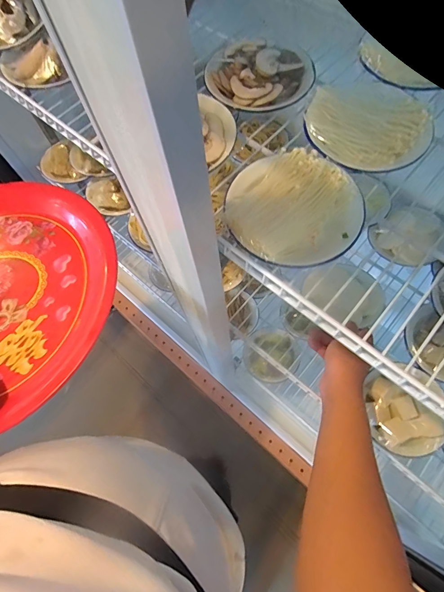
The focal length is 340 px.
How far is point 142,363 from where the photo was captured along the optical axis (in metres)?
1.436

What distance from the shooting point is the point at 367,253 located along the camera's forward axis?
640 millimetres

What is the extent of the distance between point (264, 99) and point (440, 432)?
0.505 m

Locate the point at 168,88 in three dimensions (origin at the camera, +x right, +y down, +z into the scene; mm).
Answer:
(-26, -99, 164)

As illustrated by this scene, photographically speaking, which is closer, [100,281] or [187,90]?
[187,90]

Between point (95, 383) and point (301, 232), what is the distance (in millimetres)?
1290

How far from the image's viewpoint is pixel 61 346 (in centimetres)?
41.6

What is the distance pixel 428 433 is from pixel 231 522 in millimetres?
310

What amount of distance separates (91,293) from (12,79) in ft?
1.020

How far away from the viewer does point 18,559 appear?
242mm

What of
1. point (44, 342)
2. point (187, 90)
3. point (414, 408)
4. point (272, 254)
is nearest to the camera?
point (187, 90)

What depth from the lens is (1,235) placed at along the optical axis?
50.8cm

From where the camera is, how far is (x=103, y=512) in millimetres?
379

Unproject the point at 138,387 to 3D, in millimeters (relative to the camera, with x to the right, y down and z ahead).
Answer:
(-343, 378, 1412)

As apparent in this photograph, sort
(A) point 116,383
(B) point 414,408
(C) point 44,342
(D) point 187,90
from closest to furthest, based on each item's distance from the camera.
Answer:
(D) point 187,90 → (C) point 44,342 → (B) point 414,408 → (A) point 116,383

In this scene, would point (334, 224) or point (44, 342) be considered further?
point (44, 342)

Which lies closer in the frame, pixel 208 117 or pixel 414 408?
pixel 208 117

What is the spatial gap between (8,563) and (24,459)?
0.414ft

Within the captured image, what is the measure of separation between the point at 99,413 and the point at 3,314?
3.439ft

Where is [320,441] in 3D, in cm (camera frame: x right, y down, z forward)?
(12.7, 18.8, 44.4)

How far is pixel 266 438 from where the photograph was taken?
2.017 feet

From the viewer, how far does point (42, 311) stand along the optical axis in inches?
17.43

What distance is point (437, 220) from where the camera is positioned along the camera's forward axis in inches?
22.46
